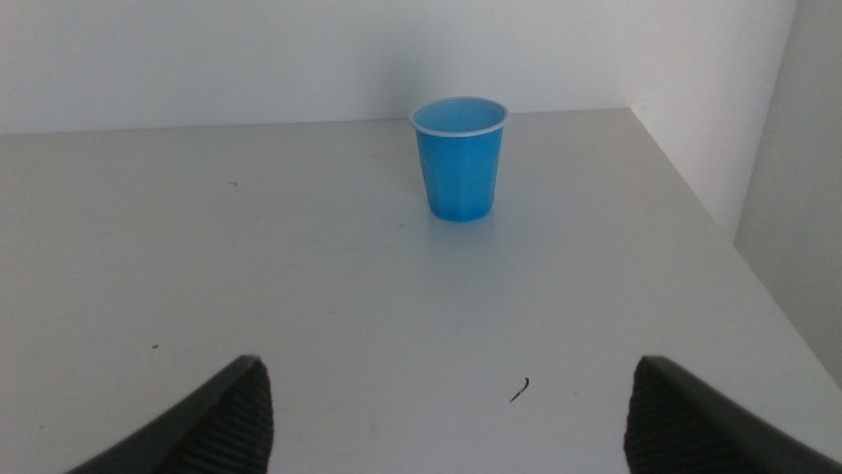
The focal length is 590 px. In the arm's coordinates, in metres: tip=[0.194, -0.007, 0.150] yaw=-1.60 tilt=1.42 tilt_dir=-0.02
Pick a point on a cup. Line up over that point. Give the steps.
Cup: pixel (459, 157)
Where the gripper would land: below the image
Error right in the image ≈ 0.014 m
Error up in the image ≈ 0.295 m
Image right, in the arm's axes = (cos(yaw), sin(yaw)) = (cos(-1.60), sin(-1.60)) = (-0.029, -1.000)
Image up, in the arm's axes = (-sin(yaw), cos(yaw)) = (1.000, -0.029)
Move = error right · image right + error up · image up = 0.014 · (-0.029, -1.000) + 0.295 · (1.000, -0.029) = (0.295, -0.023) m
Target = tip + move = (0.194, -0.007) + (0.295, -0.023) = (0.489, -0.030) m
Length of the move = √(0.295² + (-0.023)²) = 0.296 m
Already lined up (within 0.02 m)? 0.296 ≥ 0.02, so no
